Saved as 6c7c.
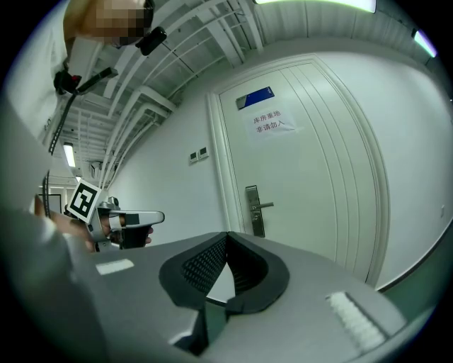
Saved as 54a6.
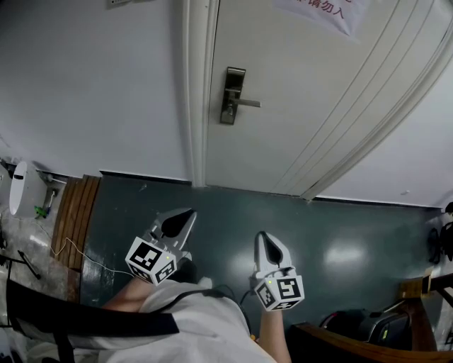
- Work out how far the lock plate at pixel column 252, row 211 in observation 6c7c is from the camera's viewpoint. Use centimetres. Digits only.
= 64.4
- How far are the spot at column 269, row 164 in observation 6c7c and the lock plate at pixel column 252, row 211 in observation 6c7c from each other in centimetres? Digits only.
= 30.9
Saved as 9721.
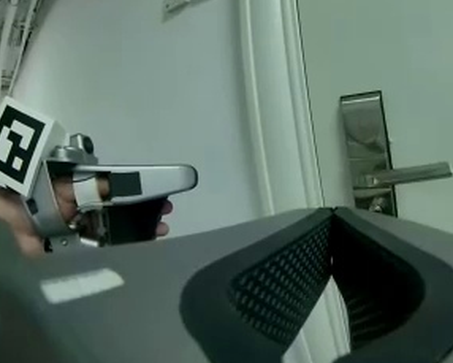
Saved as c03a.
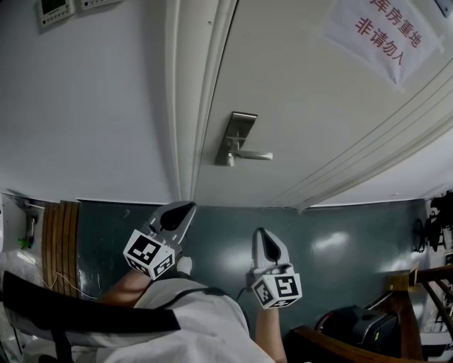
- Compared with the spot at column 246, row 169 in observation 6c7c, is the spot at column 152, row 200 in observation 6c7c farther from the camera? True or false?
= true
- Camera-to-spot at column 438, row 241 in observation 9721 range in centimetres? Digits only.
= 6.6
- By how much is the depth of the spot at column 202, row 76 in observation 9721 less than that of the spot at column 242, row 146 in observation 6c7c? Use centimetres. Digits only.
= 16.7
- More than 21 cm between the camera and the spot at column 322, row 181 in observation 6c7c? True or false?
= true
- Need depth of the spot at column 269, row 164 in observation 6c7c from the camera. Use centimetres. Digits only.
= 61.0
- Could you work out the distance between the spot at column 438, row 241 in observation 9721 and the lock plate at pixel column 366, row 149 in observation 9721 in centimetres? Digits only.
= 30.2
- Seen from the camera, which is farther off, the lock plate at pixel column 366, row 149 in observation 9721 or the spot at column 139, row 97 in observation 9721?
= spot at column 139, row 97 in observation 9721
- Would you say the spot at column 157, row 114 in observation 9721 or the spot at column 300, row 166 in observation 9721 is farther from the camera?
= spot at column 157, row 114 in observation 9721
